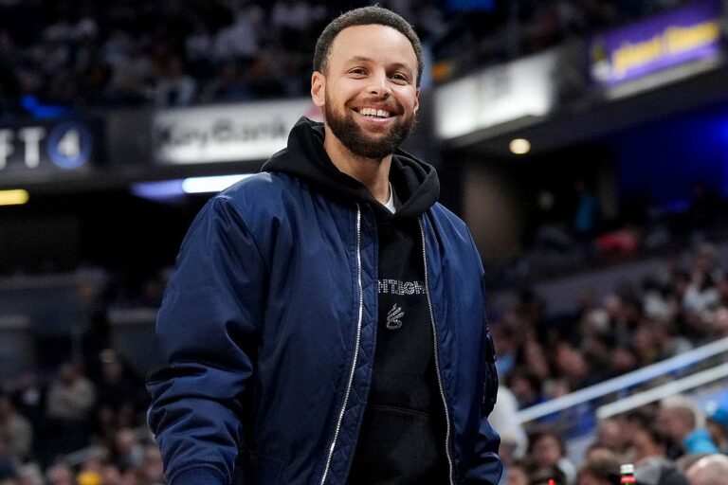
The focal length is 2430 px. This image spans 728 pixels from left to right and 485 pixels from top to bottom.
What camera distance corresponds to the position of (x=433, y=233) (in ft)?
15.8

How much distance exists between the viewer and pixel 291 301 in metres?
4.31

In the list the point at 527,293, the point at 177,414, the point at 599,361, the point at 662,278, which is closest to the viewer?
the point at 177,414

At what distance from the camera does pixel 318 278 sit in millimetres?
4325

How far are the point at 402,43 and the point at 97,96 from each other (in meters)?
28.5

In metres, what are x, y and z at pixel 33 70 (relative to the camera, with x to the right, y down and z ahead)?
(-4.69, -2.44, 34.54)

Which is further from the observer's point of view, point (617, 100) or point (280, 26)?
point (280, 26)

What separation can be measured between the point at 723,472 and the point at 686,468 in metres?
0.60

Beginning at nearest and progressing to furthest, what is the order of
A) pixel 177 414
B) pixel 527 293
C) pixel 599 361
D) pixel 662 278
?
pixel 177 414 → pixel 599 361 → pixel 662 278 → pixel 527 293

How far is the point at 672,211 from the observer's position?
27779 mm

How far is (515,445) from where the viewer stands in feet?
43.0

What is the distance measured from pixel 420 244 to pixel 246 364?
23.9 inches

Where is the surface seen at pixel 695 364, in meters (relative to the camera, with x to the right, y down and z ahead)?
(2.19, 0.80, 16.06)

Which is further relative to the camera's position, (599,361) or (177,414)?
(599,361)

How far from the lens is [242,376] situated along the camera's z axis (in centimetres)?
420

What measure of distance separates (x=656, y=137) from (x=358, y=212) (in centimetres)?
2728

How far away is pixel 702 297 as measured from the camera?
62.9 feet

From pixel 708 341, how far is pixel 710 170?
13.9 metres

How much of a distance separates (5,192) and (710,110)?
37.2 feet

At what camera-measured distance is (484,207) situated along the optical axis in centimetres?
3287

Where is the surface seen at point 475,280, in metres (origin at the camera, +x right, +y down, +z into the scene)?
(0.22, 0.08, 4.88)

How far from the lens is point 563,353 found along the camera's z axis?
18921 mm

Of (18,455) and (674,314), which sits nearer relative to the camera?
(674,314)
